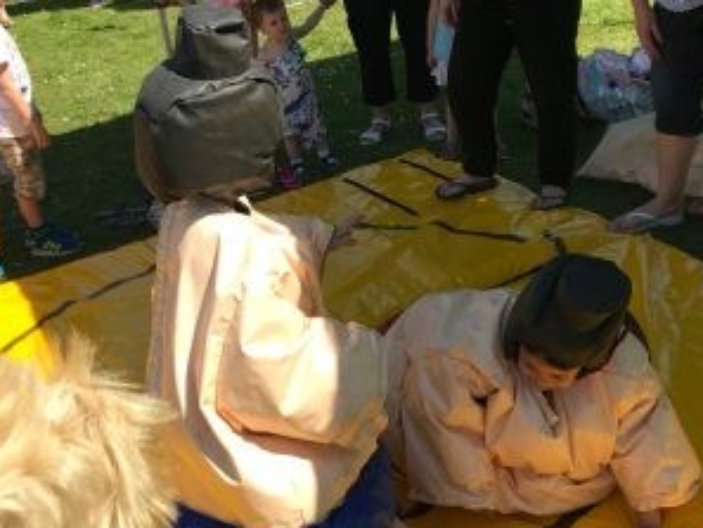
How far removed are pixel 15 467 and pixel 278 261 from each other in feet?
3.68

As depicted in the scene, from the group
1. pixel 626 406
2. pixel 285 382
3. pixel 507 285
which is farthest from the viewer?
pixel 507 285

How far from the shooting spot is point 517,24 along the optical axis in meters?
4.52

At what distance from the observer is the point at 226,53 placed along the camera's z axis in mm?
2321

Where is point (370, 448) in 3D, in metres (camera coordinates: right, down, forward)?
(0.04, 0.44, 2.50)

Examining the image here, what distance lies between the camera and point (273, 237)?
2.33m

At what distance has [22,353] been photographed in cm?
423

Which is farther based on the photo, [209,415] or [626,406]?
[626,406]

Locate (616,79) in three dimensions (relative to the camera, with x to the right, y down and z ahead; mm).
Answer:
(1418, -989, 5795)

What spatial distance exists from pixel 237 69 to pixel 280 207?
2.75m

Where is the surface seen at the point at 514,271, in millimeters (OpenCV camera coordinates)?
(659, 30, 4340)

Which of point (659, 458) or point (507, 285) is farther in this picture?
point (507, 285)

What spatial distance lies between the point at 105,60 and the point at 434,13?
12.8 feet

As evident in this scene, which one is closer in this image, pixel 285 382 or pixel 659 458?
pixel 285 382

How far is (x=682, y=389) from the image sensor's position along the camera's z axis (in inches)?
142

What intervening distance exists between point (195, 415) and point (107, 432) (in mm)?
877

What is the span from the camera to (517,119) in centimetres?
594

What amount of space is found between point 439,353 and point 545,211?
6.71ft

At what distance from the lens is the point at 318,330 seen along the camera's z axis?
2319 millimetres

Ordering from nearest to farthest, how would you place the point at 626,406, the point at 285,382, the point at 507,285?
the point at 285,382
the point at 626,406
the point at 507,285

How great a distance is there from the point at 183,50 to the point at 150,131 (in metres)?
0.21

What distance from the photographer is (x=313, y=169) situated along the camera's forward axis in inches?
222

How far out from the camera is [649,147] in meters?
4.96
